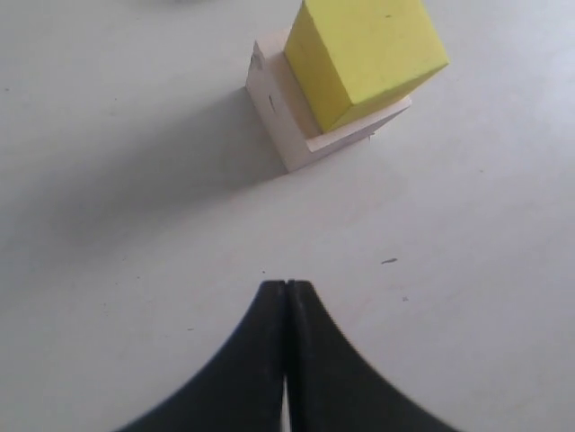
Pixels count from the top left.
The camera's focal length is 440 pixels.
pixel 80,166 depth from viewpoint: 33 centimeters
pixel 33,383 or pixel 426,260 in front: pixel 33,383
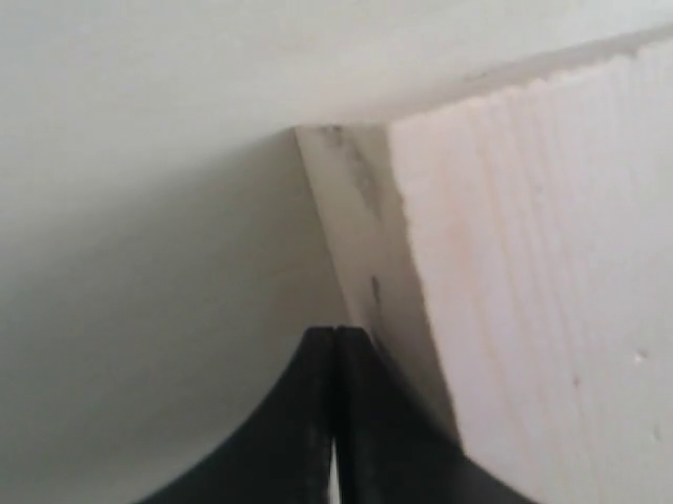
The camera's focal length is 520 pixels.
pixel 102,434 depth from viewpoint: 14 centimeters
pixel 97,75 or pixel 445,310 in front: pixel 445,310
